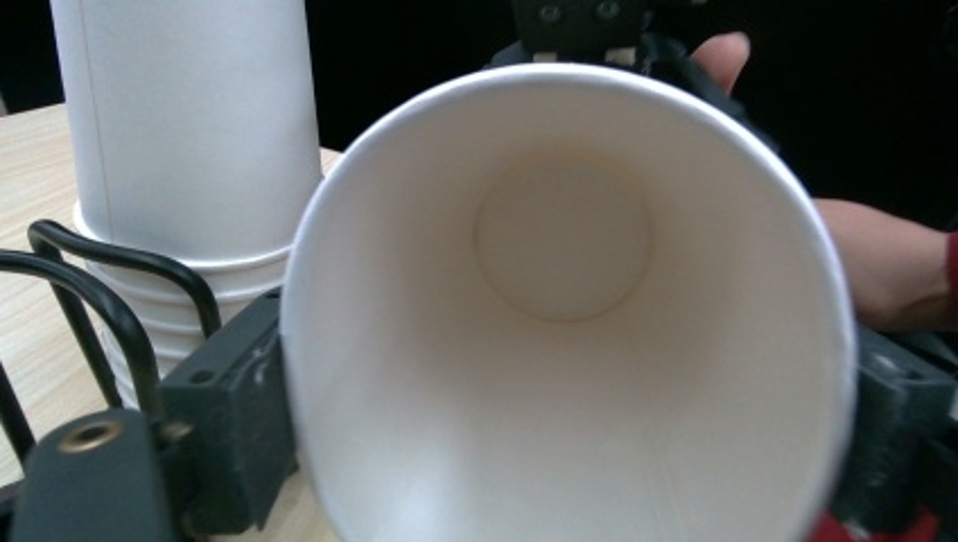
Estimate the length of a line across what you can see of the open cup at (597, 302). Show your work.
Actual span ≈ 7.8 cm
Opposite edges: (283, 302), (848, 302)
Apparent span = 848 - 283 = 565 px
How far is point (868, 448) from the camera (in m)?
0.06
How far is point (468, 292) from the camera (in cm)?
14.6
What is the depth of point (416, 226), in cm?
9.9
